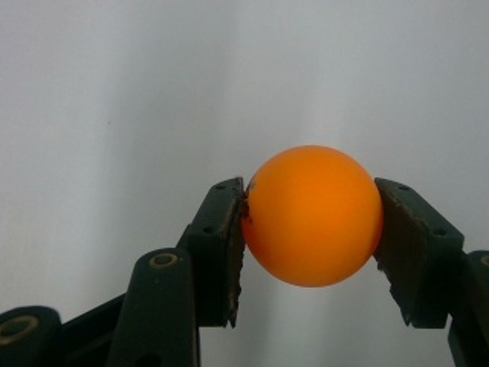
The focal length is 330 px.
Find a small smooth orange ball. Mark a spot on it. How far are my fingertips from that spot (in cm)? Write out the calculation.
Where the fingertips would meet: pixel (308, 205), depth ≈ 11.4 cm
Small smooth orange ball: pixel (312, 220), depth ≈ 7.1 cm
Ahead = object depth - fingertip depth = 7.1 - 11.4 = -4.3 cm
Right of the fingertips ≈ -0.3 cm
Down from the fingertips ≈ 0.0 cm
Distance = sqrt(ahead^2 + right^2 + down^2) = sqrt((-4.3)^2 + (-0.3)^2 + 0.0^2) = 4.3 cm
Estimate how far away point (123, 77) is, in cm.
20.6
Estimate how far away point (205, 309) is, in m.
0.070
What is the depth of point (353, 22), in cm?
19.4
